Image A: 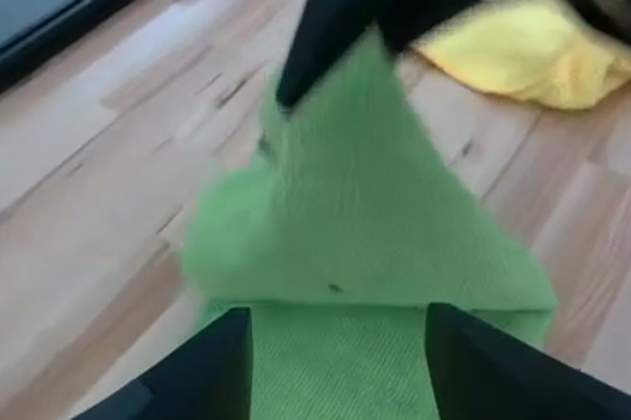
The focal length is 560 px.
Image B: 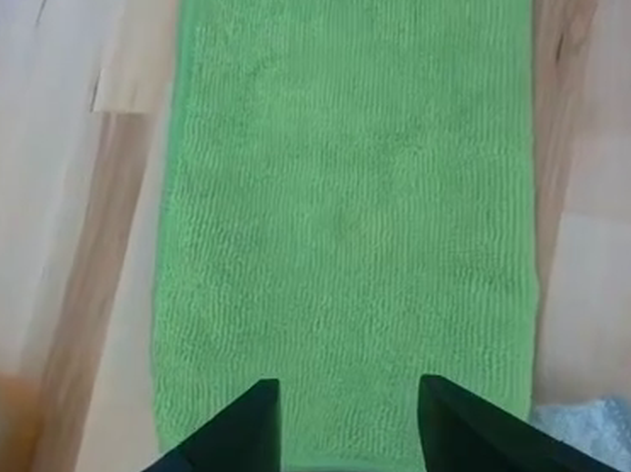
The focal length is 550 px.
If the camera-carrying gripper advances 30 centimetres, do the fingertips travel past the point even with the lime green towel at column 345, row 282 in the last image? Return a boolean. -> true
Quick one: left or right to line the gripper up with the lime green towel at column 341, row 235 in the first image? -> right
